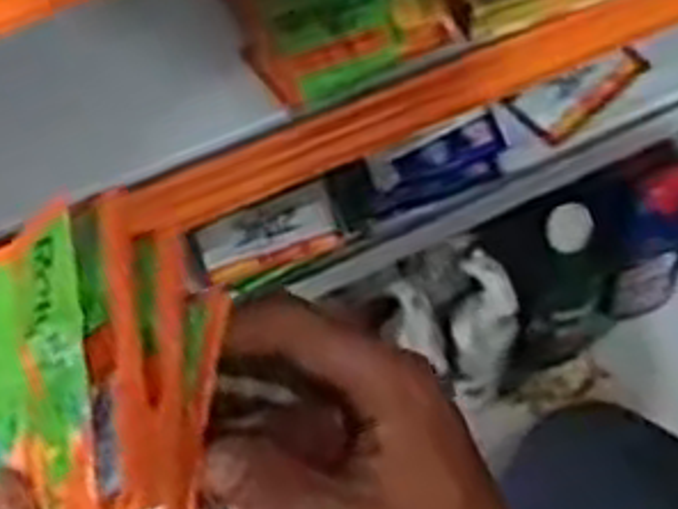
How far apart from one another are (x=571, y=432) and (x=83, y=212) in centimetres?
44.0

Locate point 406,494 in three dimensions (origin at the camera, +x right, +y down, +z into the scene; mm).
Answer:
(21, 75, 444)

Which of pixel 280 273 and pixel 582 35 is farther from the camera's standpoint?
pixel 280 273

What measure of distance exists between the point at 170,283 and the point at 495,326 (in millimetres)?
639

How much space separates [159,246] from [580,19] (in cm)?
40.3

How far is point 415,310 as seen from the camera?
0.989 metres

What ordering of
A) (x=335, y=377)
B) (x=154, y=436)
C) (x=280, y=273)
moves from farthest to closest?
1. (x=280, y=273)
2. (x=335, y=377)
3. (x=154, y=436)

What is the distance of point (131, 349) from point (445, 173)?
1.641ft

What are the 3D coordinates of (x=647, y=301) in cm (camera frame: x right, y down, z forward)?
(25.0, 3.8, 115.5)

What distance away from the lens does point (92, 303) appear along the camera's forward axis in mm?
406

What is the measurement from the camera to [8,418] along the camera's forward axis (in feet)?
1.452

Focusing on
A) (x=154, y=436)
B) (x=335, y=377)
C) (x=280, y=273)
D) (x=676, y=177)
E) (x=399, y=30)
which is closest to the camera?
(x=154, y=436)

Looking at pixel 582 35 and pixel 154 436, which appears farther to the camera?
pixel 582 35

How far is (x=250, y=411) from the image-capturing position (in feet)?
1.431

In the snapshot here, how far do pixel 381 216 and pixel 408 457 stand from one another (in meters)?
0.439

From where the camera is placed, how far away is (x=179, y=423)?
1.332ft

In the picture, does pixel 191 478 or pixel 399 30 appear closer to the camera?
pixel 191 478

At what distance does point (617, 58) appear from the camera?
91.0cm

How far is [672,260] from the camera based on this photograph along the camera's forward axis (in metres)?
1.158

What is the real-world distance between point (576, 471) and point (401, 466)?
362 millimetres

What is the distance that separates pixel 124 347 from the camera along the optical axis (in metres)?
0.406

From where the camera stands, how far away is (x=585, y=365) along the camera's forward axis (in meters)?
1.165

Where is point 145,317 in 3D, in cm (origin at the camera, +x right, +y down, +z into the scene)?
(-5.6, 1.8, 41.1)
